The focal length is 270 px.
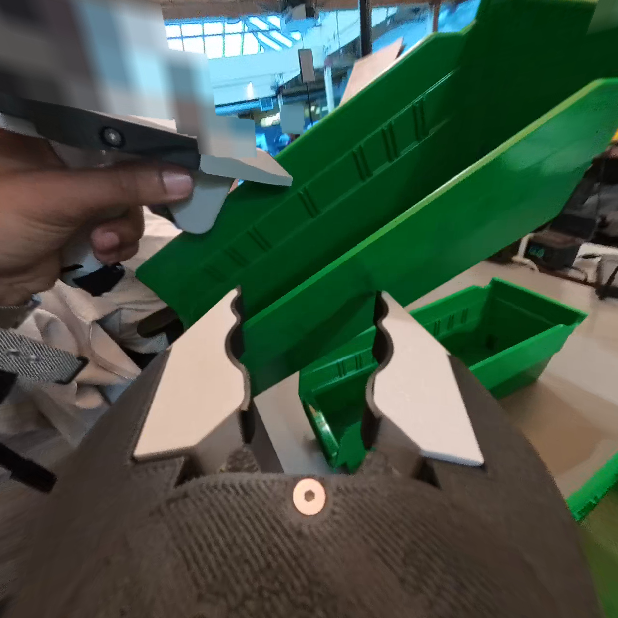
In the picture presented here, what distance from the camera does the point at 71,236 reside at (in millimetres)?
165

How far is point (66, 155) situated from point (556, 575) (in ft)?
0.732

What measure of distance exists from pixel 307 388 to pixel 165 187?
0.238 meters

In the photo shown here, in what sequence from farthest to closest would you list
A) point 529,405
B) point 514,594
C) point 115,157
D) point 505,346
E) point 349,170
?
point 505,346 → point 529,405 → point 349,170 → point 115,157 → point 514,594

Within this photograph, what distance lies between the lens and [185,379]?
7.9cm

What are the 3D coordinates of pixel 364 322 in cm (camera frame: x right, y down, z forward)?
(3.6, 0.9, 17.0)

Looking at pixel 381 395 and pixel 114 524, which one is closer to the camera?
pixel 114 524

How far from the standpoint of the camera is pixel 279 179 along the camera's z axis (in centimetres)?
17.3

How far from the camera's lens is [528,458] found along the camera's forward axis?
2.32 inches

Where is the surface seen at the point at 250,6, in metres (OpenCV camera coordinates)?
(-0.981, -5.103, 4.598)

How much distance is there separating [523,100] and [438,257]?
11.5cm

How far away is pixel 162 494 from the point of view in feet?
0.174

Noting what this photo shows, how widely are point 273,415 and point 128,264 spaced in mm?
498

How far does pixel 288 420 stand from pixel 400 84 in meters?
0.346

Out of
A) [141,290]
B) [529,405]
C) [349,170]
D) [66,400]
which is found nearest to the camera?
[349,170]

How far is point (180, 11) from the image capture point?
4.248 metres

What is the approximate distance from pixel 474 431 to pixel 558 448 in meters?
0.307

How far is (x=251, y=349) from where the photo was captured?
0.146m

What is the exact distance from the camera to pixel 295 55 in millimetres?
5024

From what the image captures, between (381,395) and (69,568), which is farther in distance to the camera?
(381,395)

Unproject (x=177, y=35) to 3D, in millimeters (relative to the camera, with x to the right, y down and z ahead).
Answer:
(-2261, -4703, 4687)

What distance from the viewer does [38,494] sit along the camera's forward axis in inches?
43.56

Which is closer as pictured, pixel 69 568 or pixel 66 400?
pixel 69 568
